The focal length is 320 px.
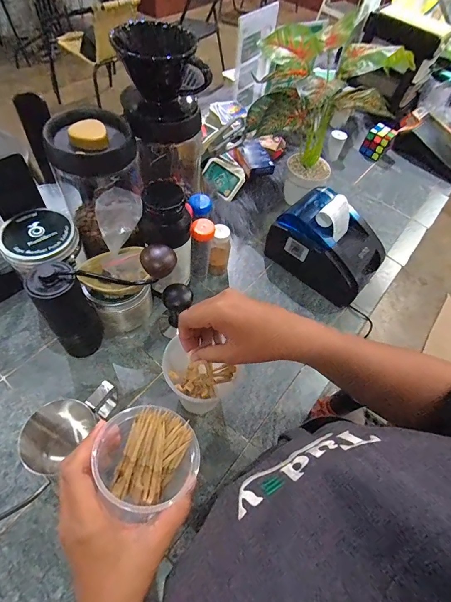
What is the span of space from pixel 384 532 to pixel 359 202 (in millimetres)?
672

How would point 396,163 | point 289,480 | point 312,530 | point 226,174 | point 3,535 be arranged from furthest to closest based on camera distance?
point 396,163 → point 226,174 → point 3,535 → point 289,480 → point 312,530

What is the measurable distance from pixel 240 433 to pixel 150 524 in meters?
0.187

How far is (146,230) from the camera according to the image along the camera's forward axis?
0.404 metres

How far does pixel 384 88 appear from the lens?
31.80 inches

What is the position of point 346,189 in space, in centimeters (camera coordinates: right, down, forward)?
(27.4, -25.2, 72.7)

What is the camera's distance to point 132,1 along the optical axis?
179.4 cm

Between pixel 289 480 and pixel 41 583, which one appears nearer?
pixel 289 480

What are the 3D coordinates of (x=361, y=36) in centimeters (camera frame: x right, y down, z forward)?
(33.8, -65.6, 79.6)

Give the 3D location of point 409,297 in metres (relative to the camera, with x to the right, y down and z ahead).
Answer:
(1.014, -0.017, 1.770)

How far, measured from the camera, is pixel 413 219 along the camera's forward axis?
697mm

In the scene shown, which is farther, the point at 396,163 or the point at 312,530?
the point at 396,163

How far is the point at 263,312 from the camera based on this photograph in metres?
0.300

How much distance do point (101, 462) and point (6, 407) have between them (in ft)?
0.622

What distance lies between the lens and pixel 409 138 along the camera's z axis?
797 mm

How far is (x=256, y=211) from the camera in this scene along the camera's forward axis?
632 millimetres

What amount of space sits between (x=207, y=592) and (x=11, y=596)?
0.247m

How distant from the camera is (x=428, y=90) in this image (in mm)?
860

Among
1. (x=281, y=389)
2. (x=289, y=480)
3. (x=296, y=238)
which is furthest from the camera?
(x=296, y=238)

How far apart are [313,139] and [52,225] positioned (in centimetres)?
47.0

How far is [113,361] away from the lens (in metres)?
0.453

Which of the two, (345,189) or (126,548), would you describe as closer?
(126,548)

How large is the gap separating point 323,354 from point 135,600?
0.241m
